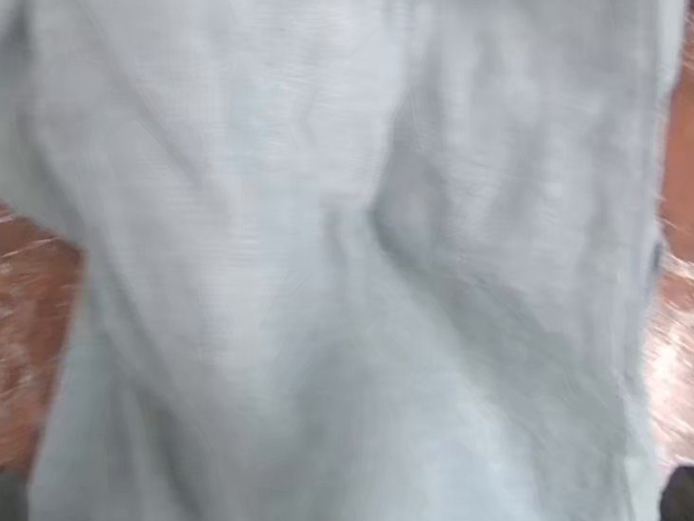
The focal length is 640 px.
(1) between the spot at (509, 174) and the spot at (676, 288) which is further from camera
Solution: the spot at (676, 288)
(2) Find the depth of the spot at (672, 136). [cm]
Solution: 28.8 centimeters
(3) How far does the spot at (486, 186) lie from the point of view of this shot? [cm]
Solution: 20.1 centimeters
(4) quick q: the spot at (71, 383) farther from cam than the spot at (503, 45)? Answer yes or no.
Solution: yes
(5) Looking at this photo, what's the depth of the spot at (90, 444)? [cm]
Solution: 24.6 centimeters
(6) Quick check: how far is the spot at (676, 288) from the spot at (672, 136)? [cm]
Solution: 6.5 centimeters
